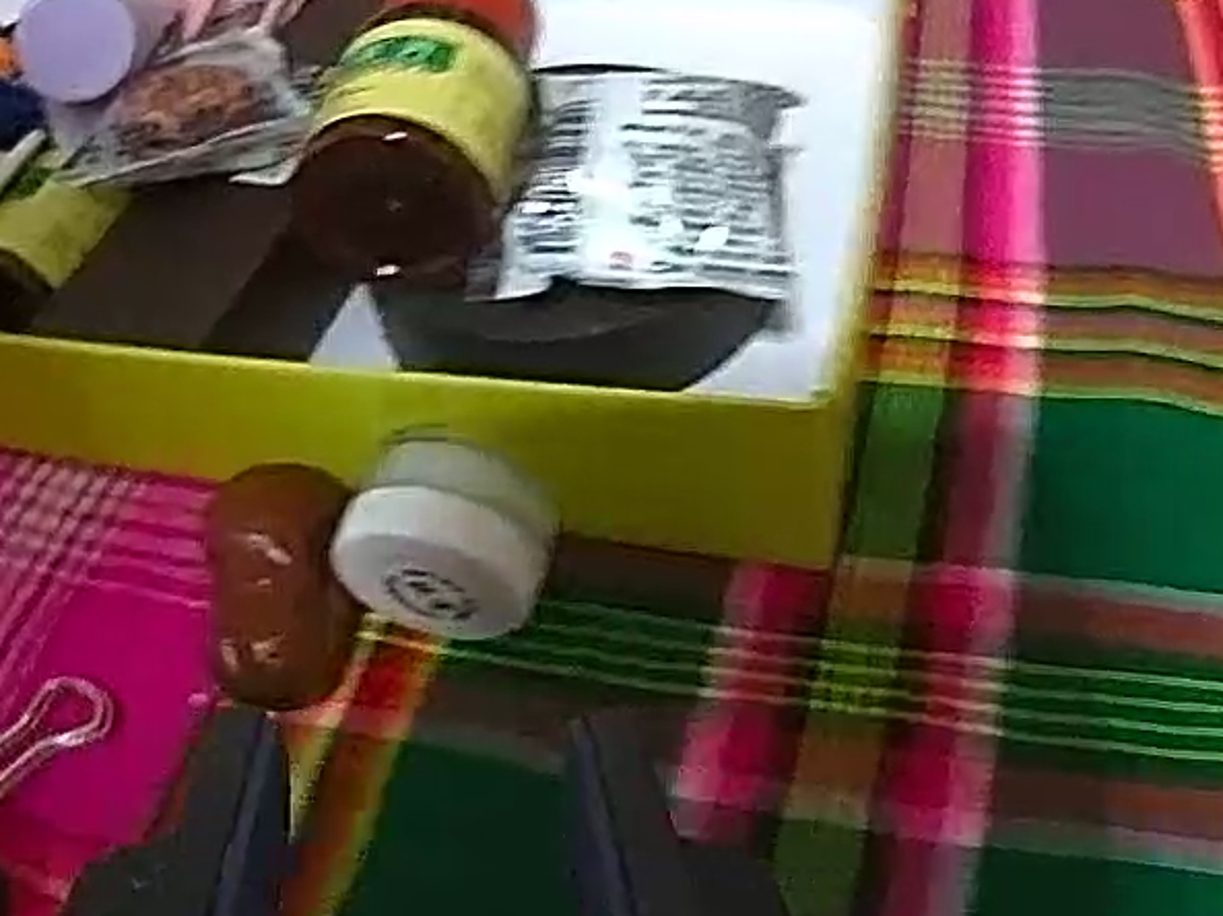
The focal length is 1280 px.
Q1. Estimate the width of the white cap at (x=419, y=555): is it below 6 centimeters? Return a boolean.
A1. true

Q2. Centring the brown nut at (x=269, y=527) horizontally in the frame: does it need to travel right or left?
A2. right

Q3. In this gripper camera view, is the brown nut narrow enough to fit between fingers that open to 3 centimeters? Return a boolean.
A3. true

